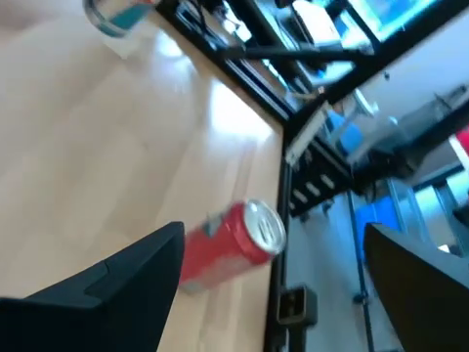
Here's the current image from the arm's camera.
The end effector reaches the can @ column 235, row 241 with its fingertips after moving 1.8 cm left, 9.2 cm down and 14.9 cm forward.
